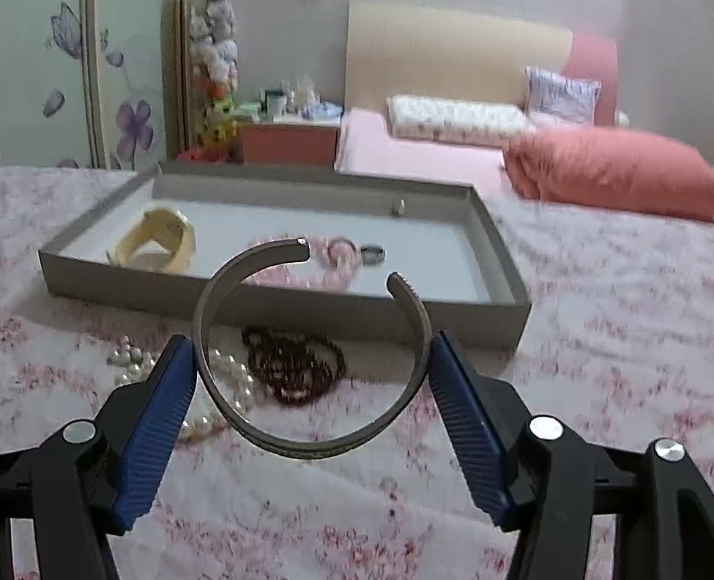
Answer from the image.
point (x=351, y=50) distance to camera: 199 centimetres
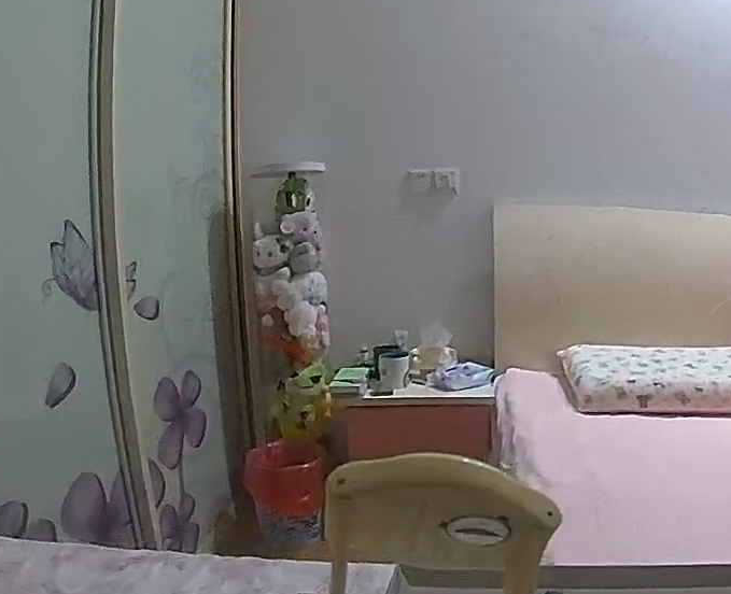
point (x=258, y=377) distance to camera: 226 centimetres
